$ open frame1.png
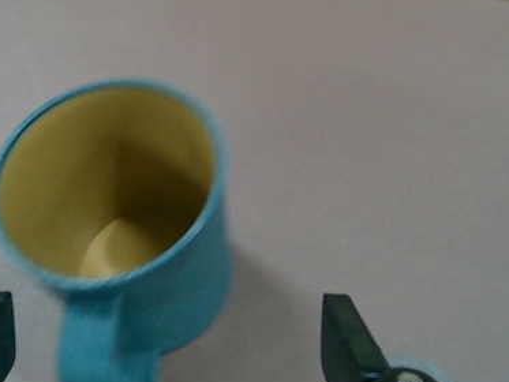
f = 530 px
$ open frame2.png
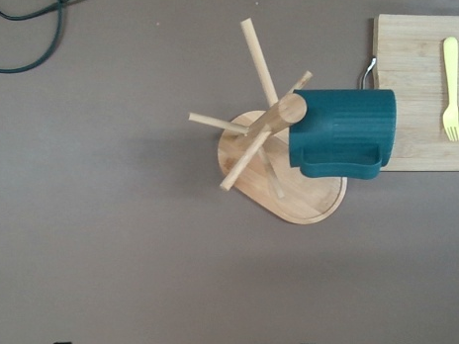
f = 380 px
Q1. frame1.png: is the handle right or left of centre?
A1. Left

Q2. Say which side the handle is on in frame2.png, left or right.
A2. Right

